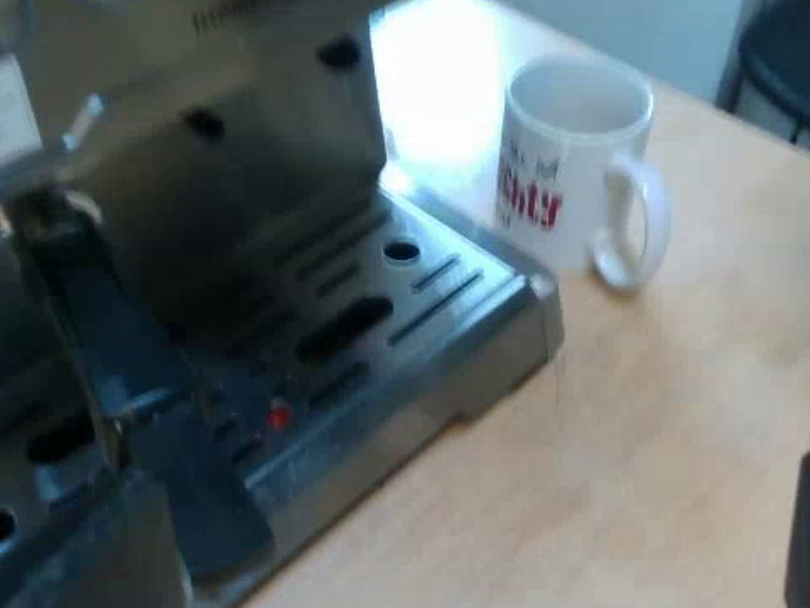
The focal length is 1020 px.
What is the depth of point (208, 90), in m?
0.290
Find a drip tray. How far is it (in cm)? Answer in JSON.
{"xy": [372, 328], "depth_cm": 47.0}
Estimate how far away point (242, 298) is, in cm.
48.0
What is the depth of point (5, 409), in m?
0.423
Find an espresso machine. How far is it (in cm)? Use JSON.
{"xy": [169, 282], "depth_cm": 47.3}
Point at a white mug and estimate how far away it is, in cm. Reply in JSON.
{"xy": [574, 173], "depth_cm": 52.8}
